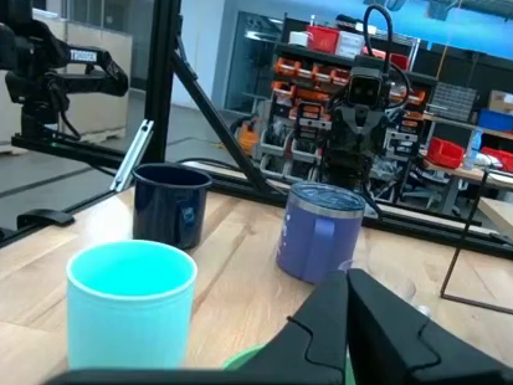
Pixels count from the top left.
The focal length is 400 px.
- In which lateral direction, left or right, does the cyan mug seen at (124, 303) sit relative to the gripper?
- For the cyan mug seen at (124, 303), it's left.
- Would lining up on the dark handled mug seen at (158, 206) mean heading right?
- No
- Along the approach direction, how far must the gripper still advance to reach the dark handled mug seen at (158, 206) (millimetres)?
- Around 357 millimetres forward.
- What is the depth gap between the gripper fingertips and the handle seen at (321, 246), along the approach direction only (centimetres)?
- 32.5 centimetres forward.
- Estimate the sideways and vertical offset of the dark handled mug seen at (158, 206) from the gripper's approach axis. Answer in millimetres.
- Shift 186 millimetres left and 102 millimetres down.
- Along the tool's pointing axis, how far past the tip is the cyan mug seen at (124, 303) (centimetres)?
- Approximately 11.7 centimetres.
